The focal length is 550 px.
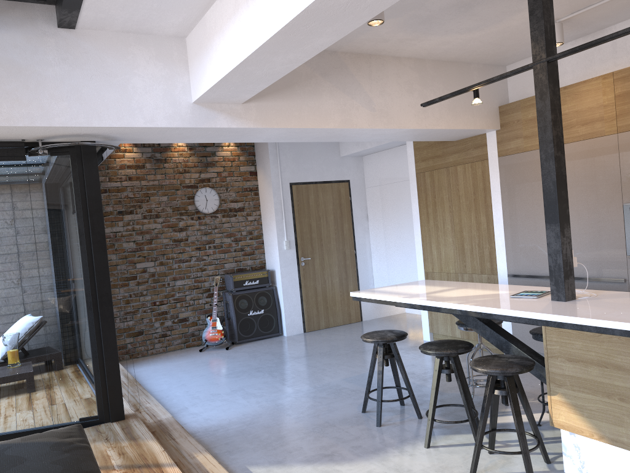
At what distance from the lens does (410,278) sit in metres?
7.55

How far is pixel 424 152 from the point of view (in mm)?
6246

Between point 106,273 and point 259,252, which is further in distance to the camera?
point 259,252

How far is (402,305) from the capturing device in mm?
4014

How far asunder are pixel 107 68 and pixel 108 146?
0.59m

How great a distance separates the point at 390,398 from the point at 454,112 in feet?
8.55

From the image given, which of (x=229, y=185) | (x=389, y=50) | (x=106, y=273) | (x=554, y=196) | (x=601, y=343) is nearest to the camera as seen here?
(x=601, y=343)

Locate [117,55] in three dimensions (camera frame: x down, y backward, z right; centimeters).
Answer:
(-124, -356, -129)

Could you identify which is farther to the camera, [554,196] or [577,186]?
[577,186]

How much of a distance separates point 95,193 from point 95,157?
0.84ft

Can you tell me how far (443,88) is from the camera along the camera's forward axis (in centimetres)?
492

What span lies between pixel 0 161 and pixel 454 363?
129 inches

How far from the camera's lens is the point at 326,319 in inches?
311

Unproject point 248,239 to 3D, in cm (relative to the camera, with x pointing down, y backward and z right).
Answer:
(-7, -783, -96)

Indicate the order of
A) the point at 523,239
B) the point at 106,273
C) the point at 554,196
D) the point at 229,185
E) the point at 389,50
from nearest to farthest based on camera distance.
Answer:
the point at 554,196
the point at 106,273
the point at 389,50
the point at 523,239
the point at 229,185

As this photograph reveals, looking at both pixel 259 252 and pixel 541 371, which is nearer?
pixel 541 371

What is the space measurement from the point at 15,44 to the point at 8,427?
2598mm

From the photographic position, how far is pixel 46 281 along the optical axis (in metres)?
3.92

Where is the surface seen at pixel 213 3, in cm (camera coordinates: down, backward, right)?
(-144, -325, -60)

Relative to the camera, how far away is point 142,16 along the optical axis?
132 inches

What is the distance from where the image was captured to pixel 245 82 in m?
3.40

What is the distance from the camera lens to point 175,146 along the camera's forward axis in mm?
7345

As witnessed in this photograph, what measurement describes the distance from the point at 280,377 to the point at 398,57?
3.24 metres
